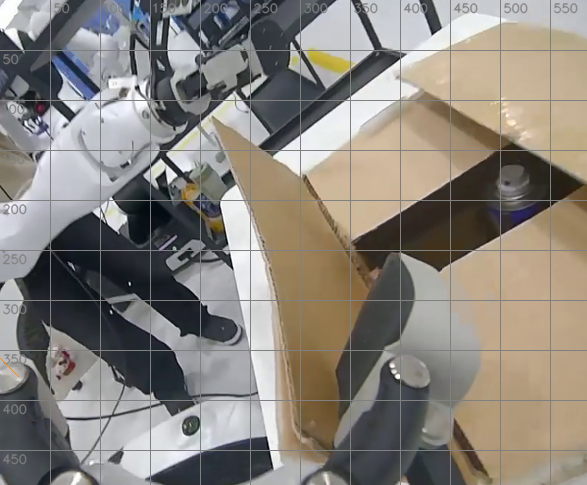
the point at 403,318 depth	8.5 cm
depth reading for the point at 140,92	40.8 cm
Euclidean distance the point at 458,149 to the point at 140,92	35.1 cm
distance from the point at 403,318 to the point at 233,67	39.1 cm
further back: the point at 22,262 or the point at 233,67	the point at 22,262
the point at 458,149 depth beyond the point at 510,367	11.2 cm
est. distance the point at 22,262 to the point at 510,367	63.1 cm
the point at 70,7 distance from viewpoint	58.4 cm
